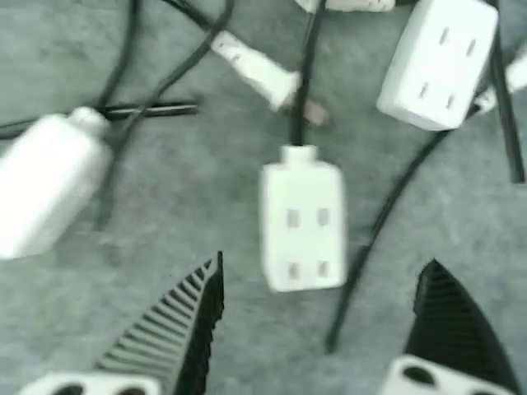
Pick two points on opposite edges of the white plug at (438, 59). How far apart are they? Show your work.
Real span ~ 3.3 cm
Opposite edges: (399, 44), (480, 75)
Apparent span = sqrt((480 - 399)**2 + (75 - 44)**2) = 87 px
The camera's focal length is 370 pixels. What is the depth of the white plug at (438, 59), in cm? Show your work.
Depth = focal length * real span / apparent span = 370 * 3.3 / 87 = 14.0 cm
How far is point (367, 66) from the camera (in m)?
0.158
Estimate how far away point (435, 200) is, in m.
0.170
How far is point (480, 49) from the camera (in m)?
0.143
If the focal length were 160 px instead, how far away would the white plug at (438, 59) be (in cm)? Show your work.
Depth = focal length * real span / apparent span = 160 * 3.3 / 87 = 6.1 cm
